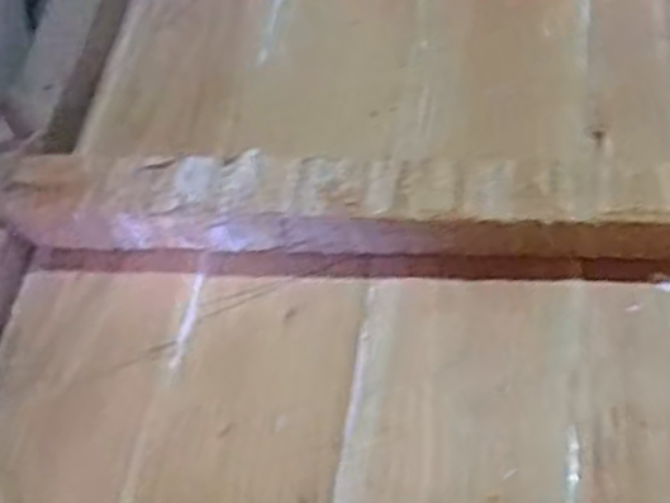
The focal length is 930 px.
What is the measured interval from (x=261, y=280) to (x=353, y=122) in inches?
6.53

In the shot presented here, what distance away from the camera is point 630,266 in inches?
28.16

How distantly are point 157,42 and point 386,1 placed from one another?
22.4 centimetres

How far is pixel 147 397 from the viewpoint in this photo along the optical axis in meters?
0.745

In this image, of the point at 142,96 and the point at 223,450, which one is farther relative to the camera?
the point at 142,96

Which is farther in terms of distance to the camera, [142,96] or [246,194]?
[142,96]

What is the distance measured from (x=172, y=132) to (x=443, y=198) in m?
0.274

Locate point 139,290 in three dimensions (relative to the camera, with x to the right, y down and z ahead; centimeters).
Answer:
(-15.0, 3.1, 79.4)

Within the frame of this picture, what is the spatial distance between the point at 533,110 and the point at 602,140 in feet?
0.228

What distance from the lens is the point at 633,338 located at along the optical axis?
67.8 centimetres

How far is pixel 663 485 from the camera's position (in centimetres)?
61.9

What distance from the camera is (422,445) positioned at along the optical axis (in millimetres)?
677

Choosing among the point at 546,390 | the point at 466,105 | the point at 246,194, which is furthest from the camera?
the point at 466,105

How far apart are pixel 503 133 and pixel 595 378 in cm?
23.9

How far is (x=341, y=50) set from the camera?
0.886 m

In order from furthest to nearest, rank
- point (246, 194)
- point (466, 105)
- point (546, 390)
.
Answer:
point (466, 105) → point (246, 194) → point (546, 390)

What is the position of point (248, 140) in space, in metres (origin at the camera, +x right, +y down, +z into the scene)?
(-0.070, -0.097, 0.843)

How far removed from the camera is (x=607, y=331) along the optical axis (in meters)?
0.687

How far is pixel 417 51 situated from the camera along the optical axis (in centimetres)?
87.6

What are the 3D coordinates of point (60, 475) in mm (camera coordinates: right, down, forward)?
(-189, 160, 723)

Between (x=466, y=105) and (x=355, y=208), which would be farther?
(x=466, y=105)

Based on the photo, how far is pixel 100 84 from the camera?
0.920 metres

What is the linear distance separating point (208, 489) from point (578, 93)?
1.475ft
